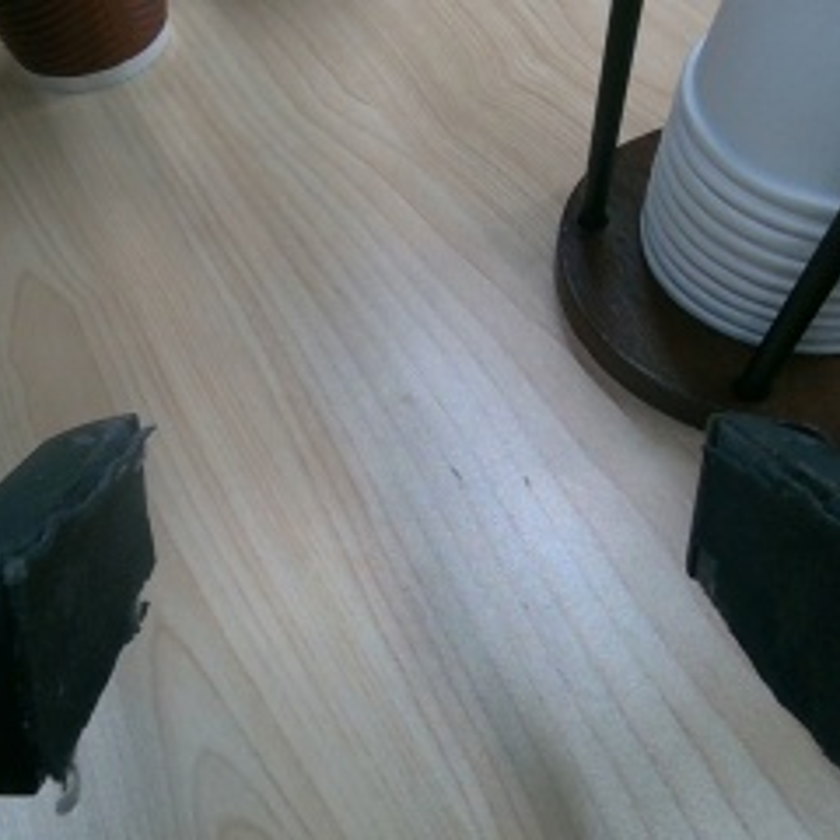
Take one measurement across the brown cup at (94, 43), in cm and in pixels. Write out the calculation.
Actual span ≈ 5.6 cm
Edges: (5, 43), (159, 43)
Span in pixels = 159 - 5 = 154 px
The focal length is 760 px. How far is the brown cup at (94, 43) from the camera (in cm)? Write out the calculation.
Depth = focal length · actual span / span in pixels = 760 · 5.6 / 154 = 27.6 cm
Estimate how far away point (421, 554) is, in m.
0.181
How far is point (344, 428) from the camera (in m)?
0.201
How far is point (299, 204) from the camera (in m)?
0.245
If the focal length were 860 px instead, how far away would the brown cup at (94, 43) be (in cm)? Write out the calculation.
Depth = focal length · actual span / span in pixels = 860 · 5.6 / 154 = 31.3 cm
